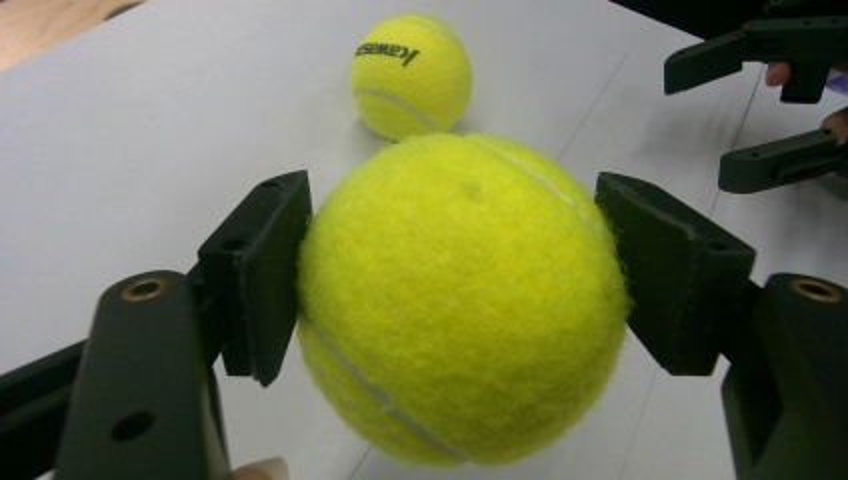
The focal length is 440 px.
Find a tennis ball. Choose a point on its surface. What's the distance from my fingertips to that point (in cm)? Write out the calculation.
Where the fingertips would meet: pixel (442, 221), depth ≈ 10.8 cm
Tennis ball: pixel (467, 305), depth ≈ 7.6 cm
Ahead = object depth - fingertip depth = 7.6 - 10.8 = -3.2 cm
Right of the fingertips ≈ 0.3 cm
Down from the fingertips ≈ 1.6 cm
Total distance = sqrt(ahead^2 + right^2 + down^2) = sqrt((-3.2)^2 + 0.3^2 + 1.6^2) = 3.6 cm
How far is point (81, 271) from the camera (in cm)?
19.7
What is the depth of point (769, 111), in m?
0.315
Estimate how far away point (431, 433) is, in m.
0.081
